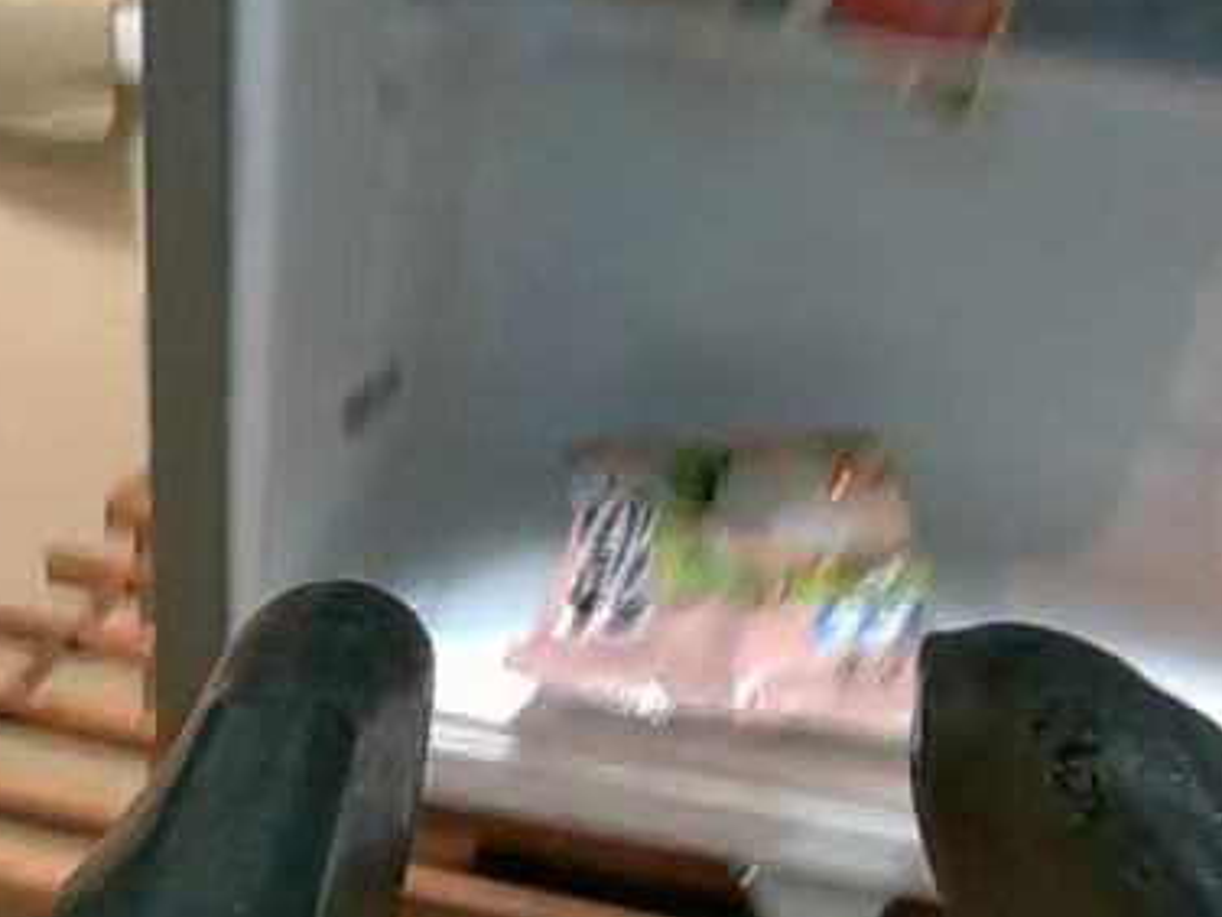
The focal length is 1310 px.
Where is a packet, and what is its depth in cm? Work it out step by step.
Location: (742, 583)
Endpoints: (560, 559), (928, 595)
Size in the image = sqrt((928 - 560)^2 + (595 - 559)^2) = 370 px
True size ≈ 11.7 cm
Depth = focal length * true size / size in the image = 1310 * 11.7 / 370 = 41.4 cm
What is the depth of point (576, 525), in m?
0.444
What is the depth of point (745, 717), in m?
0.370
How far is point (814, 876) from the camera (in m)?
0.364
